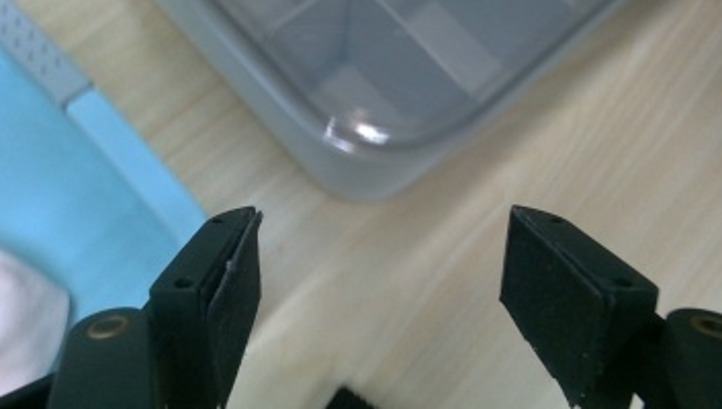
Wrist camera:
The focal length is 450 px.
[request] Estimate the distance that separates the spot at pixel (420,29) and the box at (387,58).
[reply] Around 2.9 cm.
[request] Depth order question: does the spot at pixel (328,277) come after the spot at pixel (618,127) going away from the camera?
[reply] No.
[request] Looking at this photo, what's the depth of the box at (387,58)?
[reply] Around 22.6 cm.
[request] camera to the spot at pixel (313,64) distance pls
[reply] Around 22.5 cm.
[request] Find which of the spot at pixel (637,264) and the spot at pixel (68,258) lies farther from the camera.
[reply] The spot at pixel (637,264).
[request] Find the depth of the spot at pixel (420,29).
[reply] Around 23.9 cm.
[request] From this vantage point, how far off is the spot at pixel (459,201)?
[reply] Around 22.1 cm.
